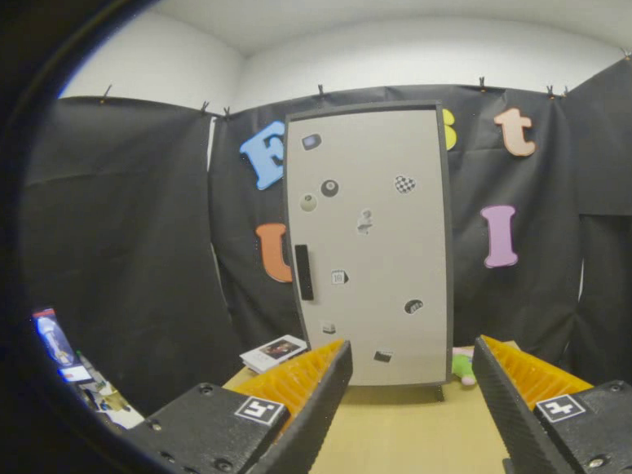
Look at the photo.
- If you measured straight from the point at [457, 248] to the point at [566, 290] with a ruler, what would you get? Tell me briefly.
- The distance is about 56.6 cm.
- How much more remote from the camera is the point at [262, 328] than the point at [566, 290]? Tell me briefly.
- That's about 50.2 cm.
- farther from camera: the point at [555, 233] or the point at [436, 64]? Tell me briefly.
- The point at [436, 64] lies farther out.
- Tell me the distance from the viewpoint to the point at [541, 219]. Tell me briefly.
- Approximately 78.4 cm.
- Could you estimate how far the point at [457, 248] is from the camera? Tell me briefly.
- About 92.1 cm.
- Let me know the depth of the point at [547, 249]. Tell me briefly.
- Roughly 77.7 cm from the viewpoint.
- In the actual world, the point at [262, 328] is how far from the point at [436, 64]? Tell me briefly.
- 172.2 cm
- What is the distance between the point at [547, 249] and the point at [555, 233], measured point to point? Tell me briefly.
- Approximately 8.6 cm.
